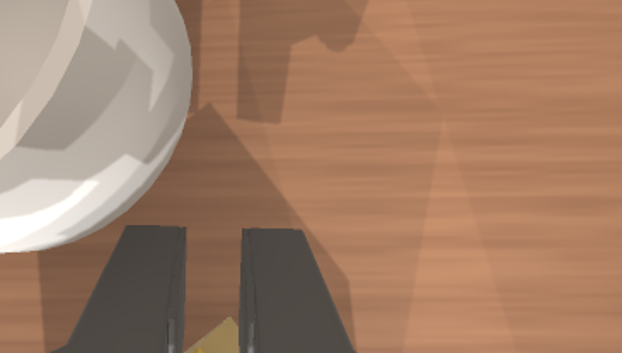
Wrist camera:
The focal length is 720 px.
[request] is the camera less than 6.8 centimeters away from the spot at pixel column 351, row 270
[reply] no
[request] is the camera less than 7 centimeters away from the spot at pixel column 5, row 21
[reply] no
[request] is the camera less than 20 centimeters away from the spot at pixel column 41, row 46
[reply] yes
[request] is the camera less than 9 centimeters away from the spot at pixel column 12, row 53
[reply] no
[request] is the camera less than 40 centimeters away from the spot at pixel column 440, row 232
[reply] yes
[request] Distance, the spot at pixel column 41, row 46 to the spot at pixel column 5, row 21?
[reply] I'd say 0.4 inches.
